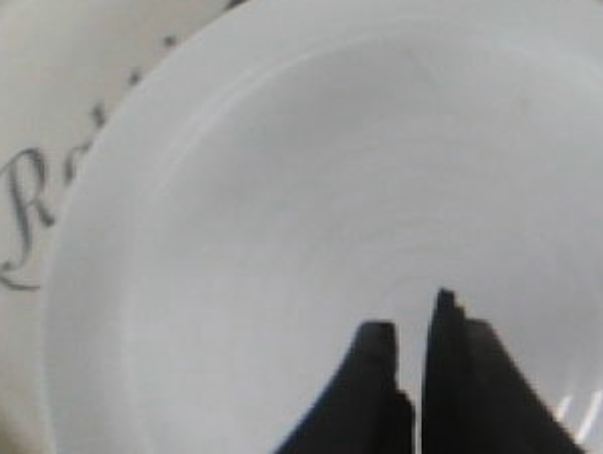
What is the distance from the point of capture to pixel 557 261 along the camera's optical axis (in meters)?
0.24

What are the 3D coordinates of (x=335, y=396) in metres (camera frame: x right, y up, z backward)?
(0.004, -0.017, -0.102)

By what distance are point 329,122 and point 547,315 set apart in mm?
73

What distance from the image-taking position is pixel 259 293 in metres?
0.25

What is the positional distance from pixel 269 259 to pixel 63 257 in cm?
4.8

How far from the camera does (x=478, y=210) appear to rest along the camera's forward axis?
0.24 meters

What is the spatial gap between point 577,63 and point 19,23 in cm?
14.3

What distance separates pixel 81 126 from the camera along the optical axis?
26.2 centimetres

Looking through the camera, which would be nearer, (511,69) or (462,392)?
(462,392)

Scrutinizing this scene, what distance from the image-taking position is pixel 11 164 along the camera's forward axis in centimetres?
26.7

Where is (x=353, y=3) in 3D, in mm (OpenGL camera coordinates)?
(12, 54, -236)

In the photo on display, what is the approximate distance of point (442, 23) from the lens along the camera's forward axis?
23.7 centimetres

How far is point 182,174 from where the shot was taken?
0.25 meters

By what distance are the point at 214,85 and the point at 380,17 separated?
0.04 meters

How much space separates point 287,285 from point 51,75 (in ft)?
0.27

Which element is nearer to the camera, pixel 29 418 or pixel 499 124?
pixel 499 124

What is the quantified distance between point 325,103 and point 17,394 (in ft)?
0.35

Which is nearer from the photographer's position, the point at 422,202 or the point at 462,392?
the point at 462,392

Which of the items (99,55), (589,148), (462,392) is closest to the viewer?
(462,392)

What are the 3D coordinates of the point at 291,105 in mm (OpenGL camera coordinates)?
(-3, 30, -250)

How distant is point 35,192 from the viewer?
26.6 centimetres

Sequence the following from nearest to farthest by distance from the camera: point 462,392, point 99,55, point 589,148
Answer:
point 462,392 < point 589,148 < point 99,55

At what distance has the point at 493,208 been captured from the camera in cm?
24.3
